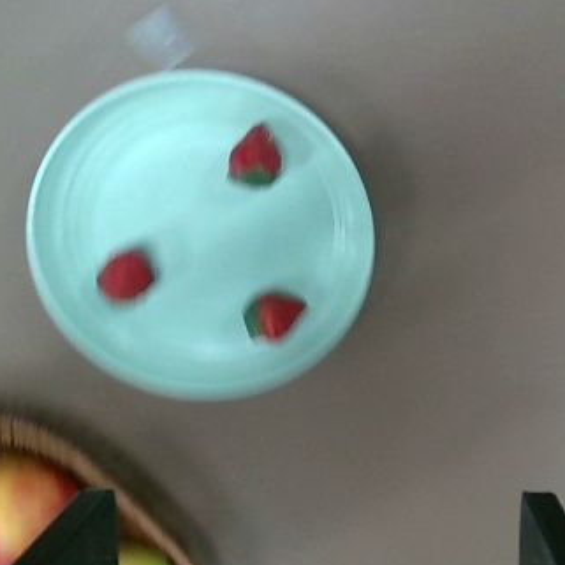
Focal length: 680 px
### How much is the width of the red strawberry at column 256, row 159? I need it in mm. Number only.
29

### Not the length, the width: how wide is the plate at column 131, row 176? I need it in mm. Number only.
196

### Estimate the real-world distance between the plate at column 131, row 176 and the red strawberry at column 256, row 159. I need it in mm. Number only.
77

